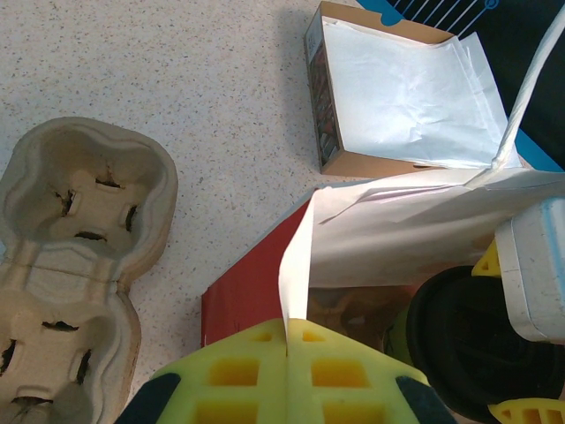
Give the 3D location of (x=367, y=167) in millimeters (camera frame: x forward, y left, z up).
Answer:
(386, -96, 50)

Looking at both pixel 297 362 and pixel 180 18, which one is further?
pixel 180 18

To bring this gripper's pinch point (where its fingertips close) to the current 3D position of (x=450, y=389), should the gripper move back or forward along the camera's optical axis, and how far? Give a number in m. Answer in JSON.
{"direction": "forward", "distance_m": 0.091}

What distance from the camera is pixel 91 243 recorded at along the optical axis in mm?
224

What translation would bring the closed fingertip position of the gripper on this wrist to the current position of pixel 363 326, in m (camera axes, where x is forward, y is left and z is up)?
(0.222, -0.073, -0.071)

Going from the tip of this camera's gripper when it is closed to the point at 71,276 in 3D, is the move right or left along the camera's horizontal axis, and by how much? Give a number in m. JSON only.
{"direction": "left", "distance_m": 0.130}

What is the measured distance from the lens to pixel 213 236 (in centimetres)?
34.1

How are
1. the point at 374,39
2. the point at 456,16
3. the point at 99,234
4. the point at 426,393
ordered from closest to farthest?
the point at 426,393 → the point at 99,234 → the point at 374,39 → the point at 456,16

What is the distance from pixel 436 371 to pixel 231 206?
23.7cm

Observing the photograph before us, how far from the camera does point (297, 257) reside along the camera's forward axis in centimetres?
9.1

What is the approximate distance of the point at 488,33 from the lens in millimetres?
509

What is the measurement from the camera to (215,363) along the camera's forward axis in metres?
0.07

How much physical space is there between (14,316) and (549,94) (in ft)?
2.26

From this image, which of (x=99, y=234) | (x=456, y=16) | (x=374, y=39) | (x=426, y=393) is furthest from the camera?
(x=456, y=16)

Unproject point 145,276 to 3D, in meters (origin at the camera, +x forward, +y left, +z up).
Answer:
(0.309, 0.124, -0.059)

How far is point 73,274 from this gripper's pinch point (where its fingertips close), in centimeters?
17.3

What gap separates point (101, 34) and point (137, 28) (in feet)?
0.13

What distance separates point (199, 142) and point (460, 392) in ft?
1.03

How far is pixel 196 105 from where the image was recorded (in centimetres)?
38.3

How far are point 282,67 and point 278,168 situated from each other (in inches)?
5.72

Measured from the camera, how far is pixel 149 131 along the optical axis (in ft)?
1.17

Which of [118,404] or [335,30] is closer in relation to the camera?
[118,404]

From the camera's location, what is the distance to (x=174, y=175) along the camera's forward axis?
0.827ft

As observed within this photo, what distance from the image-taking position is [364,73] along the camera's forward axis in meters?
0.43

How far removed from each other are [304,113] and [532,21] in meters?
0.35

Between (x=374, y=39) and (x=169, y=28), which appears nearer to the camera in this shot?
(x=169, y=28)

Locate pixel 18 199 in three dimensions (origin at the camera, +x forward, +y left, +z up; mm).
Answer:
(214, 166, 8)
